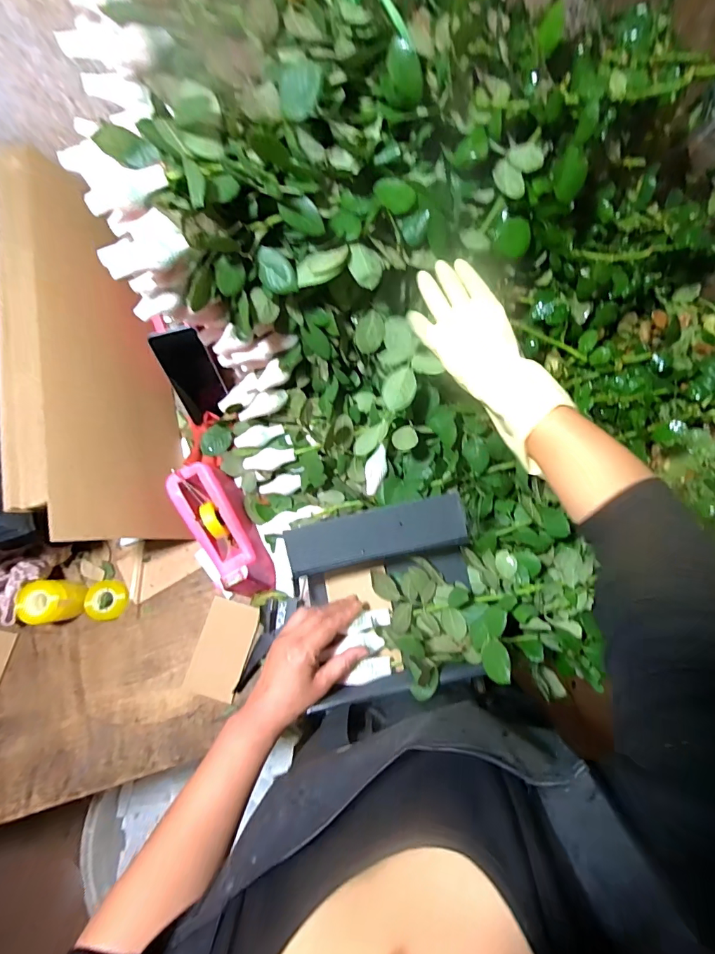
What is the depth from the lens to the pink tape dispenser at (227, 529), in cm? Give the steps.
Edges: (185, 464), (264, 591)
Physical size parallel to the image plane: about 22.9 cm
Apparent size = sqrt((264 - 185)^2 + (591 - 464)^2) = 150 px
Focal length: about 420 px
Distance from the camera = focal length * physical size / apparent size = 420 * 22.9 / 150 = 64.1 cm
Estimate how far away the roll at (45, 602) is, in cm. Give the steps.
Edges: (14, 602), (84, 602)
Physical size parallel to the image plane: about 10.4 cm
Apparent size = 84 - 14 = 70 px
Distance from the camera = focal length * physical size / apparent size = 420 * 10.4 / 70 = 62.4 cm
